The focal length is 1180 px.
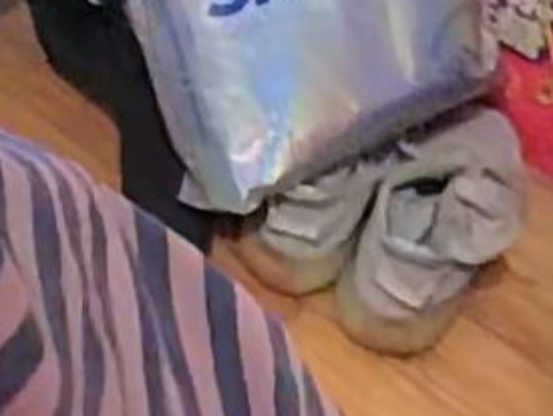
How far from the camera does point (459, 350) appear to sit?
1033mm

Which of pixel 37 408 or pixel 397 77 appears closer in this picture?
pixel 37 408

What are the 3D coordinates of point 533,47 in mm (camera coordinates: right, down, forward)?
(229, -144, 1069)

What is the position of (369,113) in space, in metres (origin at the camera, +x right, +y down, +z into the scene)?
(0.077, -0.079, 0.992)

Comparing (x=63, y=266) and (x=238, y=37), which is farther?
(x=238, y=37)

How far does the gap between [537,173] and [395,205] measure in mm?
178

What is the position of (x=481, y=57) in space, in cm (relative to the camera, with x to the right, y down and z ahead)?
(17.4, -12.8, 101.4)

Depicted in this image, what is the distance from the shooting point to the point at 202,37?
0.930 m

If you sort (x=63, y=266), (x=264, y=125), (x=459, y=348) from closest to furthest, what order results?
(x=63, y=266), (x=264, y=125), (x=459, y=348)

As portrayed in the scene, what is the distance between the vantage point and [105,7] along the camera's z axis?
44.99 inches

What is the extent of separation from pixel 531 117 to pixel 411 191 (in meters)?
0.142

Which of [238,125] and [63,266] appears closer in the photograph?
[63,266]

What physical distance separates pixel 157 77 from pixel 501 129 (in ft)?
1.145

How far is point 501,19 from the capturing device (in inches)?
41.89

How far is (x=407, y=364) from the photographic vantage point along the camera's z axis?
102.6 centimetres

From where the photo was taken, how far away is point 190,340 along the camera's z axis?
0.286 metres

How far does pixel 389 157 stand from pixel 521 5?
178 millimetres

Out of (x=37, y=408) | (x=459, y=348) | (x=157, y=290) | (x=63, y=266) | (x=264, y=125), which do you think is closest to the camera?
(x=37, y=408)

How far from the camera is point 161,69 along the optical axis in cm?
93.9

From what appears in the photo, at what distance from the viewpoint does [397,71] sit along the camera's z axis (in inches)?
38.90

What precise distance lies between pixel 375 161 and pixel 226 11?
0.694ft

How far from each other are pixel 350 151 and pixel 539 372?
9.62 inches

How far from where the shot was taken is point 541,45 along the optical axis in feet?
3.497
